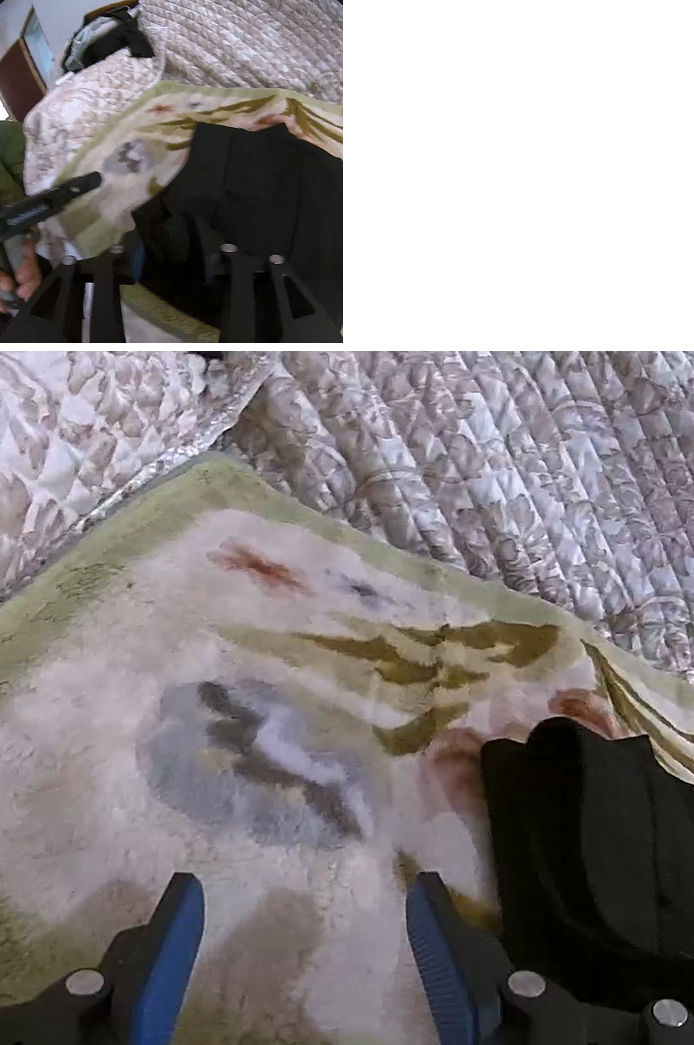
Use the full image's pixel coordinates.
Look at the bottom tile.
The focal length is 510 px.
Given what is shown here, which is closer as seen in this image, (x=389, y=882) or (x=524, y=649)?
(x=389, y=882)

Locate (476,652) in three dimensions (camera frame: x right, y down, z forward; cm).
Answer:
(9.0, -3.3, 35.0)

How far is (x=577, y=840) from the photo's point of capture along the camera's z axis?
0.169 m

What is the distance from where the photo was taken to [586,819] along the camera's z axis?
0.175 metres

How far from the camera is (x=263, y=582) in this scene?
0.987 ft

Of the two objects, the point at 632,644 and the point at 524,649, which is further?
the point at 632,644

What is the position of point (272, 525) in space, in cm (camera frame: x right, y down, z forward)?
(-5.7, -13.7, 38.4)

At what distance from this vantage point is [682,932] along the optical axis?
0.461 ft

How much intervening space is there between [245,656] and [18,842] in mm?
138

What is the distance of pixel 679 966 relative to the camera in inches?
4.97

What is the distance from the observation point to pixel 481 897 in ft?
0.609

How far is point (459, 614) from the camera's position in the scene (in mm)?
394

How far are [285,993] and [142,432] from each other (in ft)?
1.154

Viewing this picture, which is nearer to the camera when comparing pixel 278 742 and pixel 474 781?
pixel 278 742

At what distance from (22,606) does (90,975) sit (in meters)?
0.187

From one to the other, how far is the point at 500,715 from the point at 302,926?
0.201m

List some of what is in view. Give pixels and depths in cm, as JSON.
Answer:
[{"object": "black pants", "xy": [624, 843], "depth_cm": 16.9}, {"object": "fluffy floral blanket", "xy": [111, 761], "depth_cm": 16.2}]

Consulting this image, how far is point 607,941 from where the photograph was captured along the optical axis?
0.448 ft
